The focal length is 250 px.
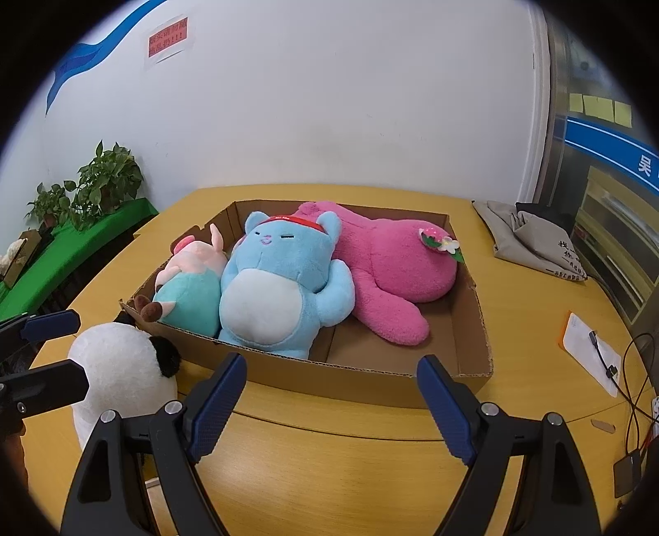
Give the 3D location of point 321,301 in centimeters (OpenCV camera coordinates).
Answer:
(-1.0, 1.8, 27.8)

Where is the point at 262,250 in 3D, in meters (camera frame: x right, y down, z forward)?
(-0.075, -0.038, 0.268)

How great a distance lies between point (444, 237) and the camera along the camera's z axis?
0.937 feet

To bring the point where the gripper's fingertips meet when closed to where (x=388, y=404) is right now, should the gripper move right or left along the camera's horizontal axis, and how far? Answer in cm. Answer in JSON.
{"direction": "right", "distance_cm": 6.1}

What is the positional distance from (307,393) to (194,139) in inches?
39.48

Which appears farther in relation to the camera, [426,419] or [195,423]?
[426,419]

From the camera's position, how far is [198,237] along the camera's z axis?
0.405 meters

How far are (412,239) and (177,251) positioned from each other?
33.3 cm

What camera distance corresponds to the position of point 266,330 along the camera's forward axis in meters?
0.250

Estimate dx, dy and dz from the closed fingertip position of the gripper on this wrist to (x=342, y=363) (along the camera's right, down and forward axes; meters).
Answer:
(0.012, 0.057, 0.162)

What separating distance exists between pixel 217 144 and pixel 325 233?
31.49 inches

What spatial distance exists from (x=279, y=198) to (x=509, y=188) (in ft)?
2.720

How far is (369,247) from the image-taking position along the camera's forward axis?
340 millimetres

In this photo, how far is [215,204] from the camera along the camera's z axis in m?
0.741

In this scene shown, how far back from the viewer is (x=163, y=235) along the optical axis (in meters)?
0.586

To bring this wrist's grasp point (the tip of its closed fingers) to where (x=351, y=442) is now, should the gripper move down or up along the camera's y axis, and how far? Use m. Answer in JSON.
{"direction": "down", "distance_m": 0.124}

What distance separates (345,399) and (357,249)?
19.4cm

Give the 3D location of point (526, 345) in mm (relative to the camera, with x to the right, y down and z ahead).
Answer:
(306, 95, 299)

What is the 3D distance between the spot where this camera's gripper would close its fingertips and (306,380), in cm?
12.3

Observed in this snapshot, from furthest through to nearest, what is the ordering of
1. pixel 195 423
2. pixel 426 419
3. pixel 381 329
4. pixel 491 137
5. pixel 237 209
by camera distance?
1. pixel 491 137
2. pixel 237 209
3. pixel 381 329
4. pixel 426 419
5. pixel 195 423

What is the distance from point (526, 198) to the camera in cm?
70.8

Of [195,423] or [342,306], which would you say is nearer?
[195,423]

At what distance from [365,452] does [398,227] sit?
0.915 feet

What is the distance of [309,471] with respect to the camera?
0.650 ft

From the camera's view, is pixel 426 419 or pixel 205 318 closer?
pixel 426 419

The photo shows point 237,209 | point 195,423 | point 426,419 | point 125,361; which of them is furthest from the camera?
point 237,209

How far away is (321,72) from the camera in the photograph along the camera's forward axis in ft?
1.938
